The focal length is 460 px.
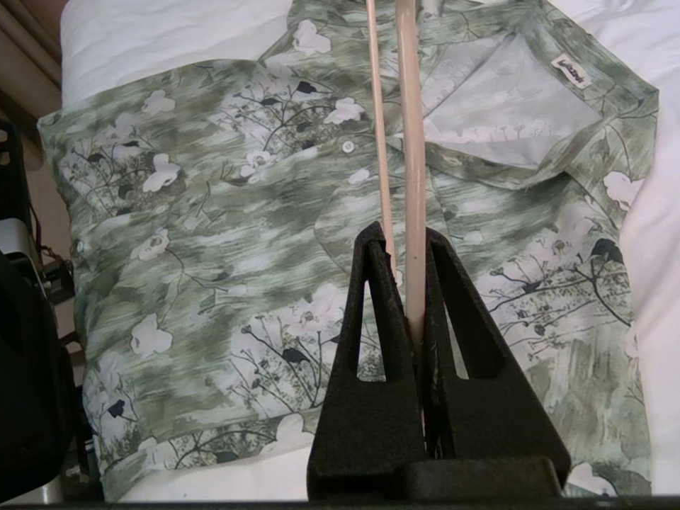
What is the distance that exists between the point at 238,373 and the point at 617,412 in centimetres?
28.2

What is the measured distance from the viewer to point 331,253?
16.28 inches

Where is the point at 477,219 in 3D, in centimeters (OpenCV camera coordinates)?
(12.3, -3.1, 40.2)

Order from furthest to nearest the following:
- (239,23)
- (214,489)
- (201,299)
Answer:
(239,23), (201,299), (214,489)

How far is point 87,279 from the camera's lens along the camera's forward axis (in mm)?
489

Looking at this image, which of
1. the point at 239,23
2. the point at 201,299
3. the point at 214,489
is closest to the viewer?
the point at 214,489

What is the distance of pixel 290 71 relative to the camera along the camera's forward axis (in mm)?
529

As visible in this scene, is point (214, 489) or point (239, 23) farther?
point (239, 23)

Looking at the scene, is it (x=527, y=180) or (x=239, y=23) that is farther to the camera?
(x=239, y=23)

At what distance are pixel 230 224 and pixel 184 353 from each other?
13.0 cm

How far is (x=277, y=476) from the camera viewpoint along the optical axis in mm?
334

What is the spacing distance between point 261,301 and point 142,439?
143 millimetres

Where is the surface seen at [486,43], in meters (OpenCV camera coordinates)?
(0.162, -0.233, 0.495)

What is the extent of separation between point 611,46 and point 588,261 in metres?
0.284

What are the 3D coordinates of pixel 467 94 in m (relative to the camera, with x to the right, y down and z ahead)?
(0.133, -0.167, 0.468)

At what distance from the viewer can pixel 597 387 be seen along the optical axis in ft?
0.971

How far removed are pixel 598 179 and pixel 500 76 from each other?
175mm

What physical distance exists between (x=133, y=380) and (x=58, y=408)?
9.5cm

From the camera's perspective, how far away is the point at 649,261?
0.340 meters

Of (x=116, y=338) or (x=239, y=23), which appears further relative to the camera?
(x=239, y=23)

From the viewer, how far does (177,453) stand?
0.354 metres

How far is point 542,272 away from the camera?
0.347m

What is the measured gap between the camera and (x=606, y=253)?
313mm
